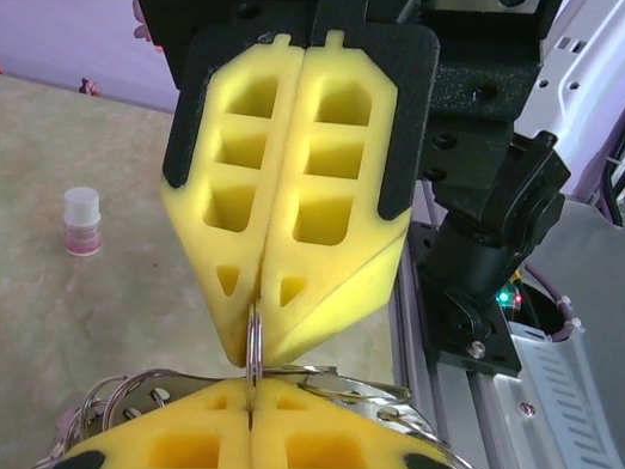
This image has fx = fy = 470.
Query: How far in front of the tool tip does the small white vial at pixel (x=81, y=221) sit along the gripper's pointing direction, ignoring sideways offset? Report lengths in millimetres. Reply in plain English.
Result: The approach depth from the fingertips to the small white vial at pixel (x=81, y=221) is about 251 millimetres.
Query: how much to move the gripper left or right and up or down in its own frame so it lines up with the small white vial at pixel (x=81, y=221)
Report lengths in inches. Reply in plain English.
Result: Aligning the claw with the small white vial at pixel (x=81, y=221) in gripper coordinates takes 5 inches left and 4 inches down.
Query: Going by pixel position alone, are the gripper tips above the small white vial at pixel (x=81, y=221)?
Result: No.
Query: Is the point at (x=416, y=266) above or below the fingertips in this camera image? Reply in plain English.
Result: In the camera image, the point at (x=416, y=266) is above the fingertips.
